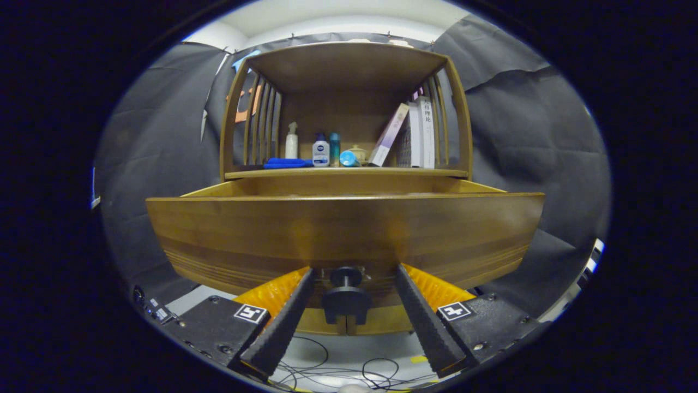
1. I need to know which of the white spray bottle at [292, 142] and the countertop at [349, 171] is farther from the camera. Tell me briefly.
The white spray bottle sits farther back.
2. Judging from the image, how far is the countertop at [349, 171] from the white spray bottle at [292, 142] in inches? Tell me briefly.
The distance is about 15.2 inches.
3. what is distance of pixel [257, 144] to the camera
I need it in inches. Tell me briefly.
I'd say 17.5 inches.
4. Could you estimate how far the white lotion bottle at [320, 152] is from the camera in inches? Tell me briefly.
Maybe 23.8 inches.
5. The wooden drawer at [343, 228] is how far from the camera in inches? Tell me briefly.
Roughly 5.2 inches.
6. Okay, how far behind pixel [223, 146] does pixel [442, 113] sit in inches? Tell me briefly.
4.2 inches.
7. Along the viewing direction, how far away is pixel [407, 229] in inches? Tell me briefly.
5.3 inches, roughly.
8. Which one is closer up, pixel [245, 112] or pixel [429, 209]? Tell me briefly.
Pixel [429, 209], by the look of it.
